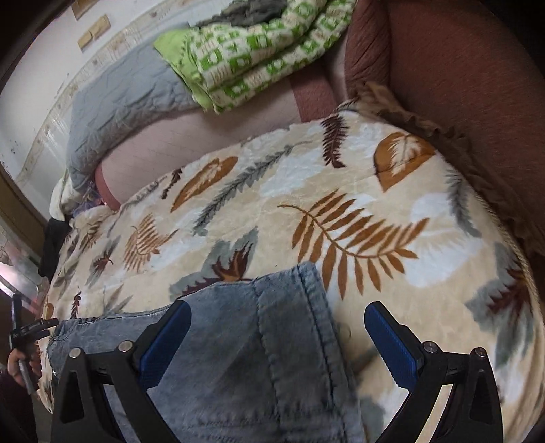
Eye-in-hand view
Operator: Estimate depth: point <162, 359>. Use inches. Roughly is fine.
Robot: I'd estimate 3 in.
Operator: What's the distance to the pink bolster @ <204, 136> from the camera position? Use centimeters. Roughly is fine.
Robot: Roughly 45 cm.
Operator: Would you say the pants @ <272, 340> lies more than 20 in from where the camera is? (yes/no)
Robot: No
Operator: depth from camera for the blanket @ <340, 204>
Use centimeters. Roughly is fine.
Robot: Estimated at 26 cm.
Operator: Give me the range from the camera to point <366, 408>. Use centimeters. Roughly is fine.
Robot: Its depth is about 12 cm.
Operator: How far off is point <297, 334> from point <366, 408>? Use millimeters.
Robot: It's about 96 mm.
